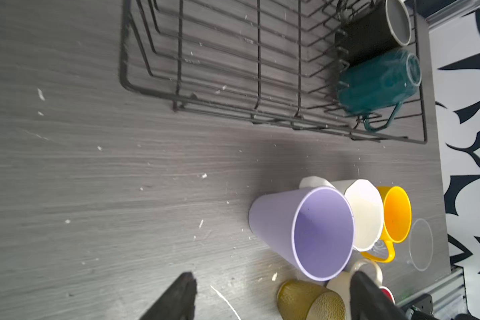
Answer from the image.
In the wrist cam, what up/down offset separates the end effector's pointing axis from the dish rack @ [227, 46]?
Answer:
Move 3.1 inches up.
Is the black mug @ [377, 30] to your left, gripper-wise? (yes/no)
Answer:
no
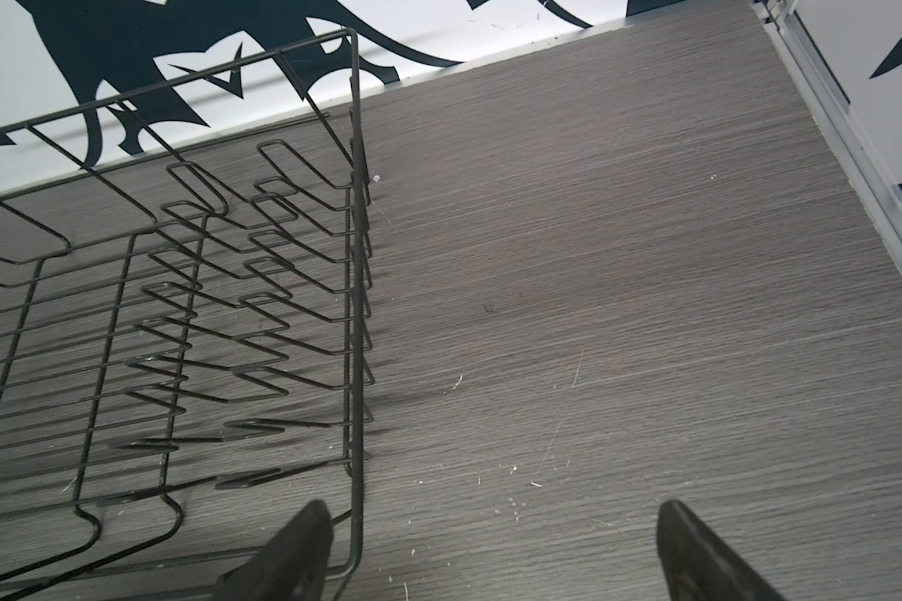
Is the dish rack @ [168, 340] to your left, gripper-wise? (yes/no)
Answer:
yes
